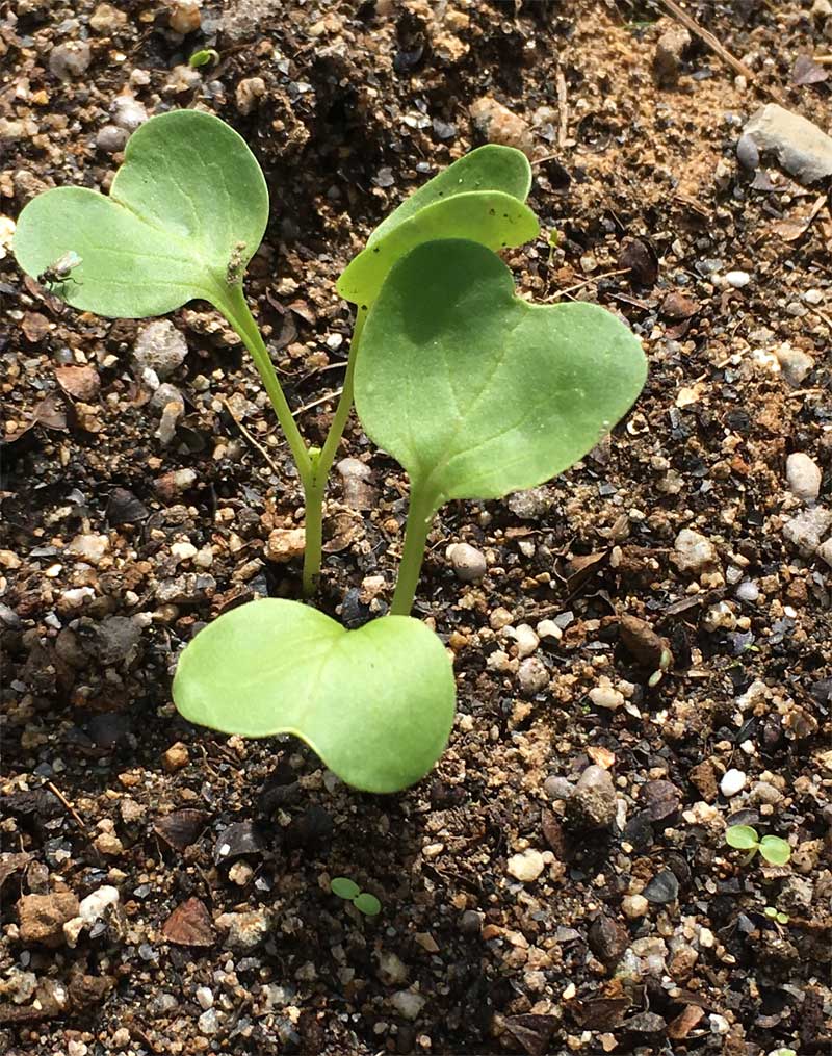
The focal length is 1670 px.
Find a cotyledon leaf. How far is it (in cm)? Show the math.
Pixel: (487, 375)
Opposite edges: (362, 348), (628, 407)
Size in the image = sqrt((628 - 362)**2 + (407 - 348)**2) = 272 px
Actual size ~ 2.1 cm
Distance = focal length * actual size / size in the image = 1670 * 2.1 / 272 = 12.9 cm
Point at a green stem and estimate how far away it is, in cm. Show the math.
Pixel: (268, 376)
Opposite edges: (228, 287), (310, 484)
Size in the image = sqrt((310 - 228)**2 + (484 - 287)**2) = 213 px
Actual size ~ 1.8 cm
Distance = focal length * actual size / size in the image = 1670 * 1.8 / 213 = 14.1 cm
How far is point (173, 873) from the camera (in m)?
0.14
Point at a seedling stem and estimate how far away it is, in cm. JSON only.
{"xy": [413, 550], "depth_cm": 13.3}
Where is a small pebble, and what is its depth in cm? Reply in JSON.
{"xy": [159, 349], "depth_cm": 15.6}
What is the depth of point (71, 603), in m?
0.14
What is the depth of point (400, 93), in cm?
16.9
